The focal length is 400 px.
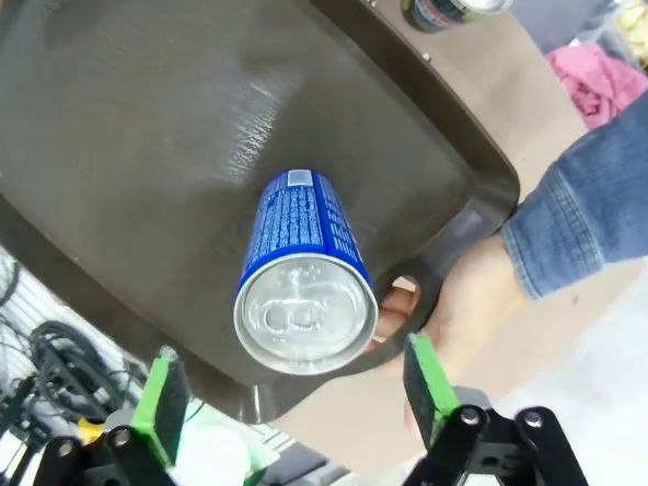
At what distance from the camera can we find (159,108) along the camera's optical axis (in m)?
0.231

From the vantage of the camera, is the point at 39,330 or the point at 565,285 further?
the point at 39,330

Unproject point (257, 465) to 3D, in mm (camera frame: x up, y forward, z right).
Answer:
(-497, 790, -149)

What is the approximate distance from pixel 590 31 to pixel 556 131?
102.2 cm

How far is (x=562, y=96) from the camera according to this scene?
0.390 meters

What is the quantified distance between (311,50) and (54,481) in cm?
24.1

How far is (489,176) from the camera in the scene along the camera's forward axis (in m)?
0.255

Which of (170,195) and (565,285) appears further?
(170,195)

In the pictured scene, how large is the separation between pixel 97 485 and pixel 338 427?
53.9cm

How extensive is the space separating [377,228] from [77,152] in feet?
0.719

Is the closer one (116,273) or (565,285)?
(565,285)

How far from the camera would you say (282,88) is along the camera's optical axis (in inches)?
9.17

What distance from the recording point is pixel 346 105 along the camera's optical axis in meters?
0.240

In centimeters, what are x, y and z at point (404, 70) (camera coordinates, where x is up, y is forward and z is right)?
(10.3, 22.0, 4.8)

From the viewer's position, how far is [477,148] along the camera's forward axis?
0.239m

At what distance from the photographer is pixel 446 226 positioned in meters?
0.276

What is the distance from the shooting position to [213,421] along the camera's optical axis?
2.394ft

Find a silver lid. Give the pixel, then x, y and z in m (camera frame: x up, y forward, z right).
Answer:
(303, 315), at (-0.027, 0.146, -0.007)
